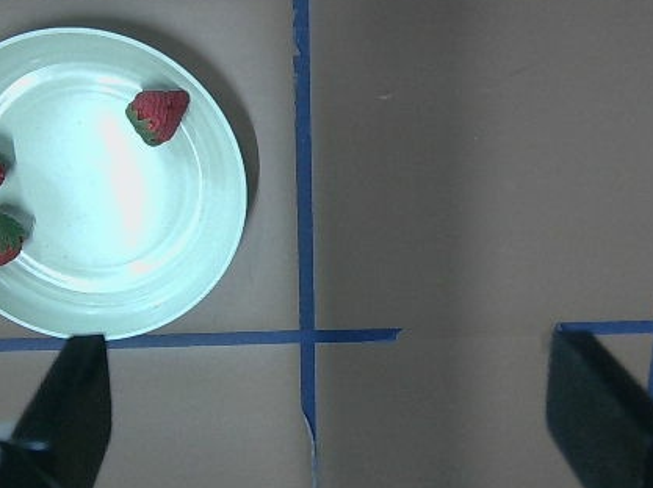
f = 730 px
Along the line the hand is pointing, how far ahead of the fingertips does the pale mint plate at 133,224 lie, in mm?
Around 297 millimeters forward.
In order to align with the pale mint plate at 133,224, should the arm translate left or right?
Confirmed: left.
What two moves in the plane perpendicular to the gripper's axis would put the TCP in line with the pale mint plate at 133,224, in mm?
Go 107 millimeters left and 55 millimeters down.
